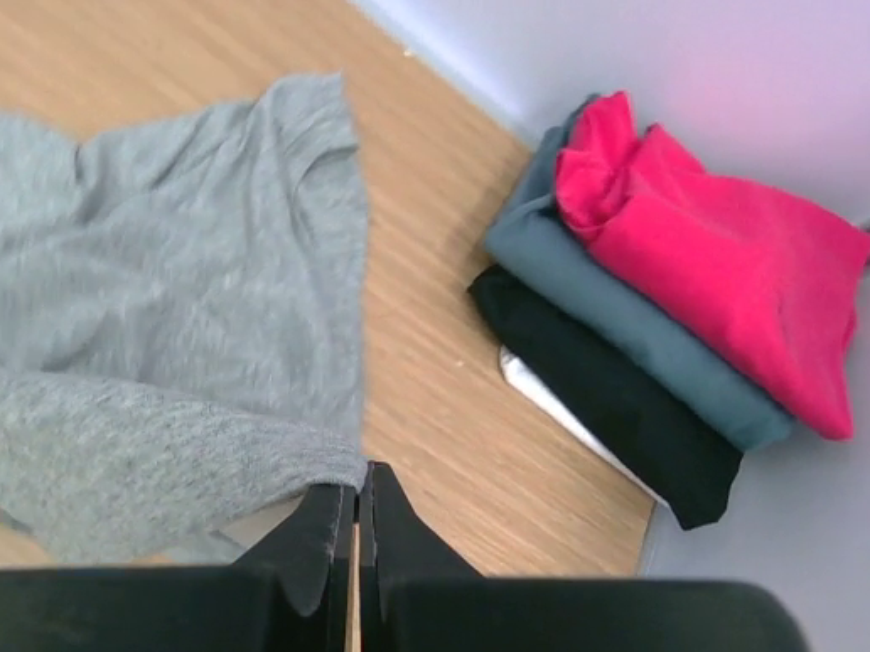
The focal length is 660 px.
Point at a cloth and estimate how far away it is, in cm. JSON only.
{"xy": [751, 265], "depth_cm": 39.5}
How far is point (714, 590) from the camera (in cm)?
3.4
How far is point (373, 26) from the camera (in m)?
0.50
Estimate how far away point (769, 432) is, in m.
0.43
